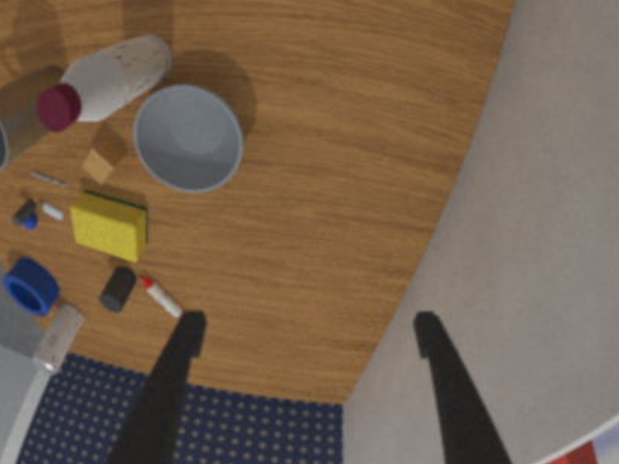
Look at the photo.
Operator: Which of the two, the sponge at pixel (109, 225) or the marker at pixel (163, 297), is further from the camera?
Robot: The marker.
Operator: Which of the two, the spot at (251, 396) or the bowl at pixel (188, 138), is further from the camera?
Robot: The spot at (251, 396).
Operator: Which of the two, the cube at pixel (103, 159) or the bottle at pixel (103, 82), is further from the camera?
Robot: The cube.
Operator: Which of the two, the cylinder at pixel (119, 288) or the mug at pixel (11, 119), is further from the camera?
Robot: The cylinder.
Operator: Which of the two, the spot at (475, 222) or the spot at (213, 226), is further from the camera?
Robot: The spot at (213, 226).
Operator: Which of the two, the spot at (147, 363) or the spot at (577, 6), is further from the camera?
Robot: The spot at (147, 363).
